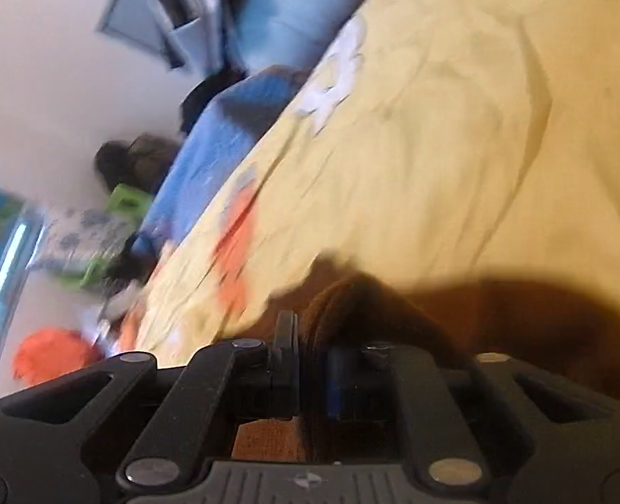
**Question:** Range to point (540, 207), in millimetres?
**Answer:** 172 mm

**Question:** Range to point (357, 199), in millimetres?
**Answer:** 299 mm

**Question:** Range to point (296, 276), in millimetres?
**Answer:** 343 mm

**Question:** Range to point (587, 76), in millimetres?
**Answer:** 163 mm

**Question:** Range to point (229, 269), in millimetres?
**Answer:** 479 mm

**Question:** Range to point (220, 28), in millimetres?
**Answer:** 1577 mm

